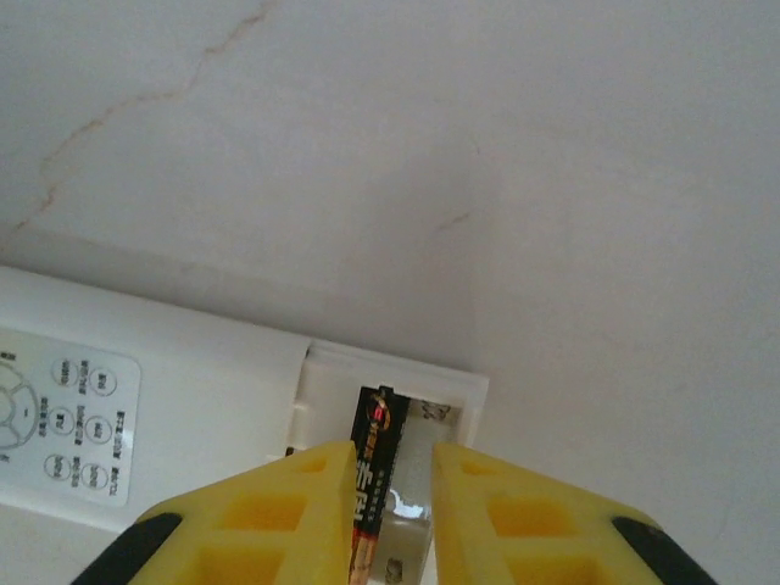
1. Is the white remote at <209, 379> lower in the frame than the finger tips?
No.
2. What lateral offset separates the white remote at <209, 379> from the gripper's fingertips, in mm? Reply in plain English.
To line the gripper up with the white remote at <209, 379>, it needs to move 38 mm left.
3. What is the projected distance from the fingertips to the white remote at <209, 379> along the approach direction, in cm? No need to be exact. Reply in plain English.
The axial distance from the jaws to the white remote at <209, 379> is 1 cm.
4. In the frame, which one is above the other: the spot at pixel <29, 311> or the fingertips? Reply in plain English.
In the frame, the spot at pixel <29, 311> is above the fingertips.
